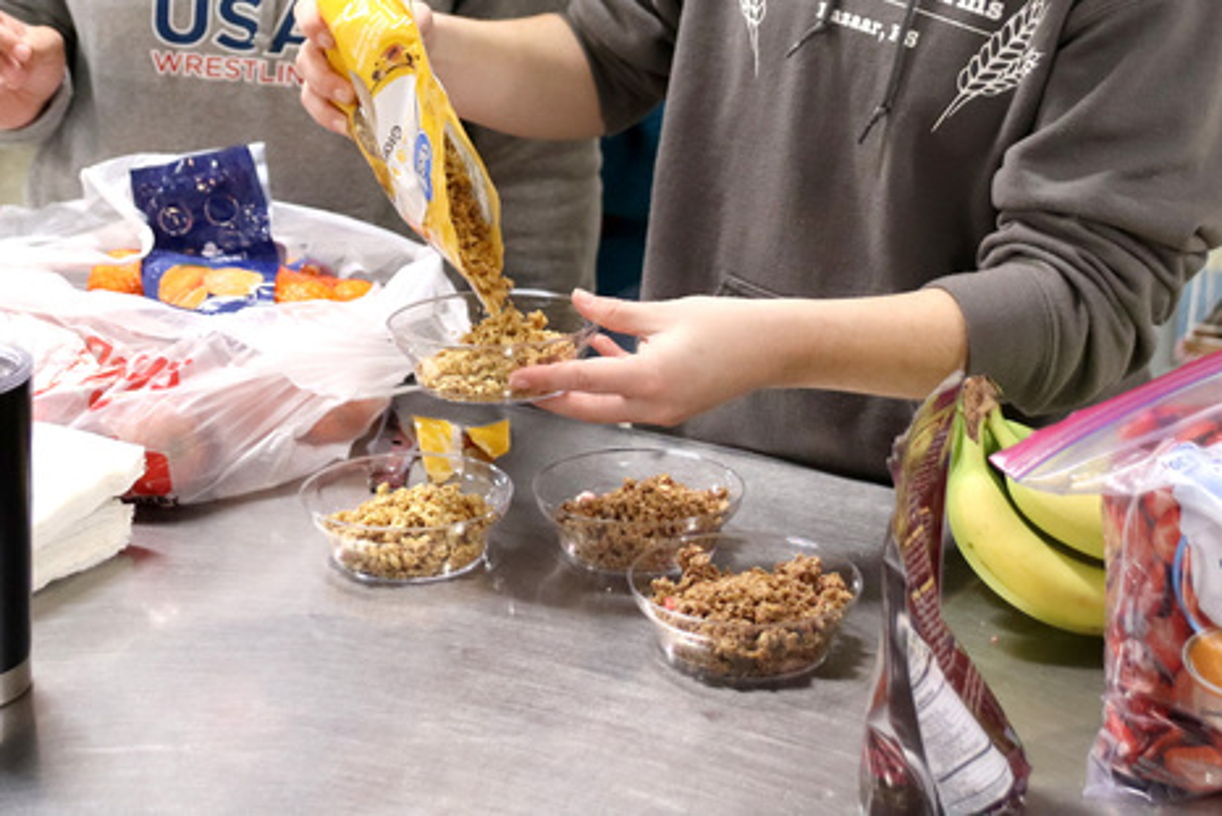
Question: camera to the bunch of banana distance pls
Answer in centimetres. Tell me briefly.
Answer: The camera is 177 centimeters from the bunch of banana.

Question: Work out how far the yellow granola bag seen at (413, 124) is from the camera's viewpoint. Answer in centimetres. Tell me briefly.
Answer: Depth: 190 centimeters.

Question: Is the camera more than 500 centimeters away from the surface at (837, 229)? Reply YES or NO.
Answer: NO.

Question: What's the z-distance of the surface at (145, 305) from the camera in centimetres? Tell me briefly.
Answer: It's 197 centimeters away.

Question: I'd like the distance from the camera to the surface at (512, 549). Answer in centimetres. Tell me briefly.
Answer: Roughly 187 centimeters from the viewpoint.

Question: What's the distance between the bunch of banana seen at (1024, 523) and the yellow granola bag seen at (413, 124) in centimetres? Tell me briefly.
Answer: That's roughly 44 centimeters.

